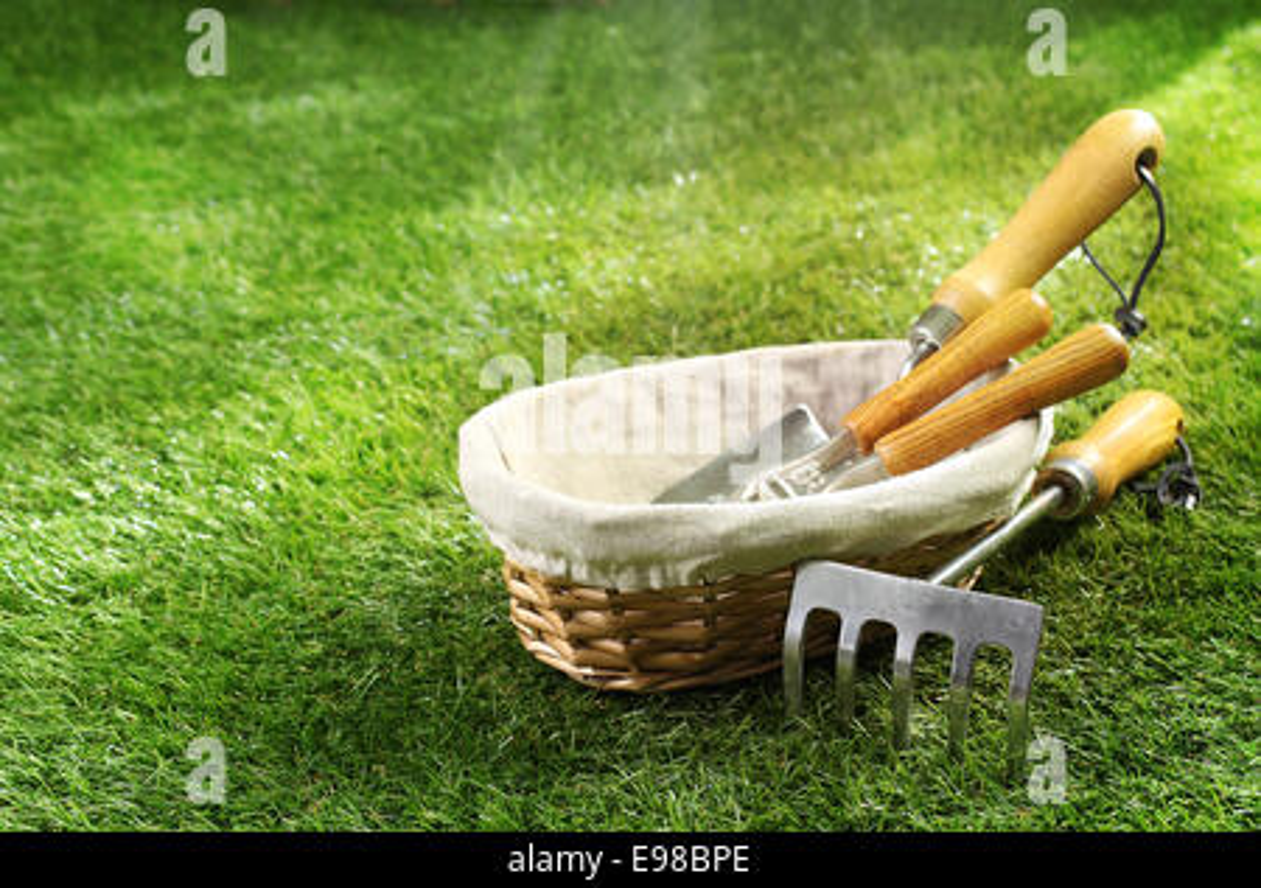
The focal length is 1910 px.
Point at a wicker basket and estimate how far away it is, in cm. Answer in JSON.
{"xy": [707, 556], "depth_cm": 92.5}
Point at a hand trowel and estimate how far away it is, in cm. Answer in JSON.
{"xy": [881, 407], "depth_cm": 104.0}
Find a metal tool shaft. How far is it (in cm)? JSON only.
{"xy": [1001, 536], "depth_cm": 102.0}
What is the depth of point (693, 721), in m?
0.995
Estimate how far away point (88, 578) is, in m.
1.151
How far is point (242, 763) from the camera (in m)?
0.991
